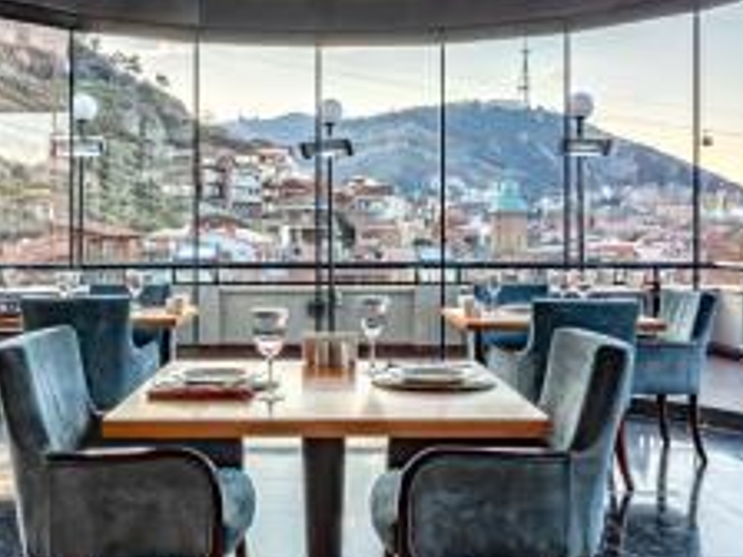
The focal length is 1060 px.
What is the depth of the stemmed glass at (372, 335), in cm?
384.9
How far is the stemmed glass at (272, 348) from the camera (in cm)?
352.1
